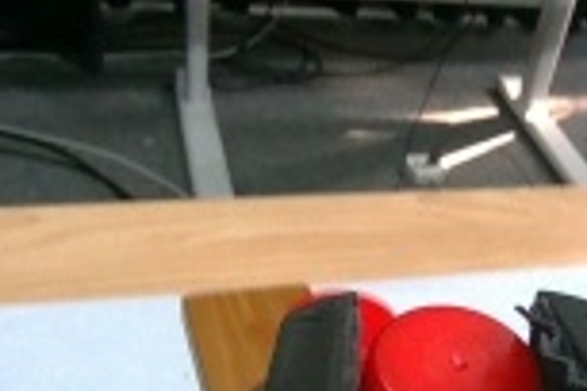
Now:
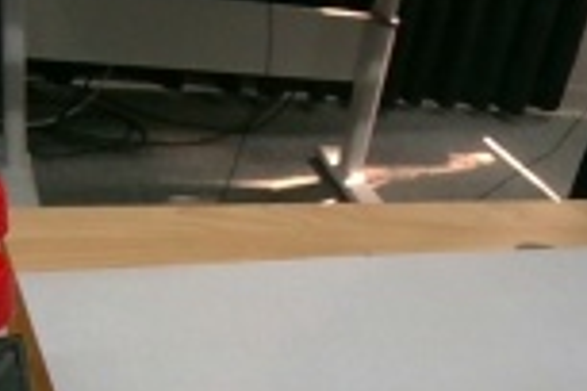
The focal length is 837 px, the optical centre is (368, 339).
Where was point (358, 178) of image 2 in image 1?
[540, 110]
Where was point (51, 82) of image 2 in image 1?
[229, 10]
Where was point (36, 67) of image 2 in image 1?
out of view
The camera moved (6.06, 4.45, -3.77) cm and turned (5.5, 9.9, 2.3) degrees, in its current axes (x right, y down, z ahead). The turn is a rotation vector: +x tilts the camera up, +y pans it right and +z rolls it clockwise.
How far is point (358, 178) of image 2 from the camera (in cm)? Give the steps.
Match in image 1: (540, 110)
Lens distortion: small
Without the rotation = (540, 110) rotated by (-5.5, -9.9, -2.3) degrees = (384, 194)
Parallax in x = 384 - 358 = 26 px
Pixels from centre = 384 - 368 = 16 px
Depth = (focal length * move right - pixels from centre * move ahead) / parallax = (837 * 6.06 - 16 * (-3.77)) / 26 = (5072.22 - (-60.32)) / 26 = 5132.54 / 26 = 197.4 cm
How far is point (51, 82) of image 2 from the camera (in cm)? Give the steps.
Match in image 1: (229, 10)
Lens distortion: small
Without the rotation = (229, 10) rotated by (-5.5, -9.9, -2.3) degrees = (70, 96)
Parallax in x = 70 - 51 = 19 px
Pixels from centre = 70 - 368 = -298 px
Depth = (focal length * move right - pixels from centre * move ahead) / parallax = (837 * 6.06 - (-298) * (-3.77)) / 19 = (5072.22 - 1123.46) / 19 = 3948.76 / 19 = 207.8 cm
